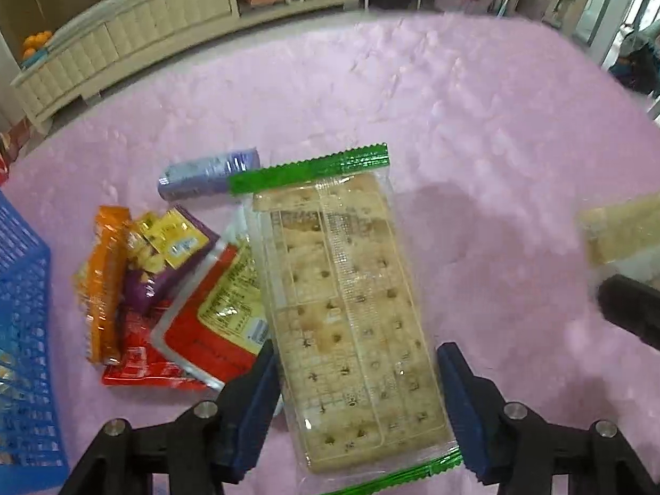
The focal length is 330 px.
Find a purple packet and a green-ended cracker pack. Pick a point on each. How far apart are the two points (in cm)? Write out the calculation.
Purple packet: at (206, 172), depth: about 19.8 cm
Green-ended cracker pack: at (348, 324), depth: about 9.8 cm
Gap across the image: about 12.7 cm
Depth gap = 19.8 - 9.8 = 10.0 cm
Total distance = sqrt(gap across the image^2 + depth gap^2) = sqrt(12.7^2 + 10.0^2) = 16.2 cm
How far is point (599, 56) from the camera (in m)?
1.060
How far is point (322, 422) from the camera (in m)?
0.089
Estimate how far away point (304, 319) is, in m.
0.097
